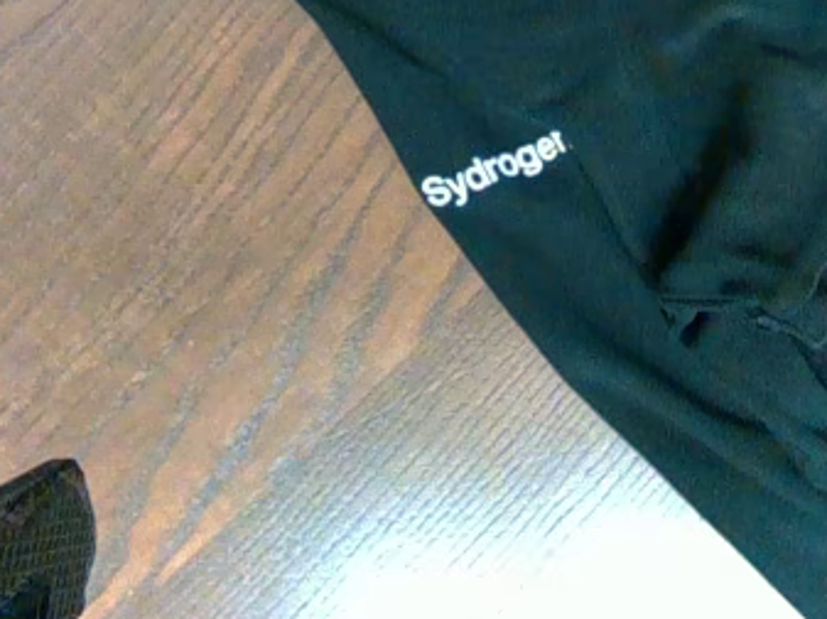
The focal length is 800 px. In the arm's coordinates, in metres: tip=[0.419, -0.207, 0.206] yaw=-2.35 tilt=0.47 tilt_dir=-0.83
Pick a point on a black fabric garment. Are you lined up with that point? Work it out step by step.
Black fabric garment: at (754, 111)
Going straight down, the gripper lands at: (463, 344)
Gap right in the picture: about 0.106 m
Gap up in the picture: about 0.088 m
Picture right, in the arm's axes = (cos(yaw), sin(yaw)) = (cos(-2.35), sin(-2.35)) = (-0.703, -0.711)
Picture up, in the arm's axes = (-sin(yaw), cos(yaw)) = (0.711, -0.703)
Move = gap right * picture right + gap up * picture up = 0.106 * (-0.703, -0.711) + 0.088 * (0.711, -0.703) = (-0.012, -0.137) m
New position = tip + move = (0.419, -0.207) + (-0.012, -0.137) = (0.407, -0.344) m
Distance to move = sqrt((-0.012)^2 + (-0.137)^2) = 0.138 m
Lined up (within 0.02 m)? 0.138 >= 0.02, so no
